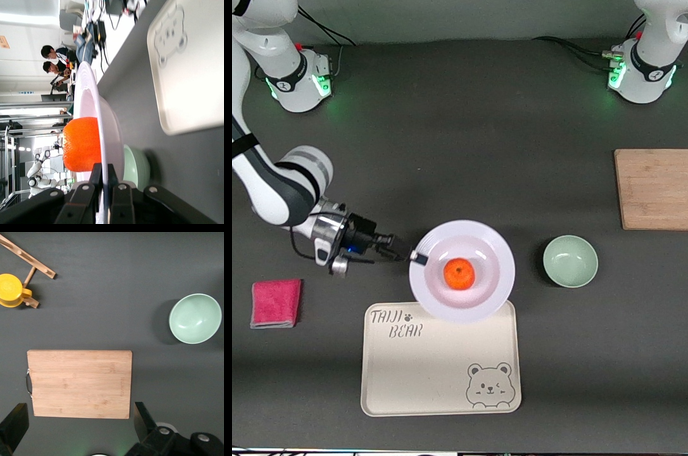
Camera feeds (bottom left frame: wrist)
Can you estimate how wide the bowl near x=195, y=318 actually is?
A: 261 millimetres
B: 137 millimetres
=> B: 137 millimetres
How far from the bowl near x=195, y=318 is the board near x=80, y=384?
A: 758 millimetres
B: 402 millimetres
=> B: 402 millimetres
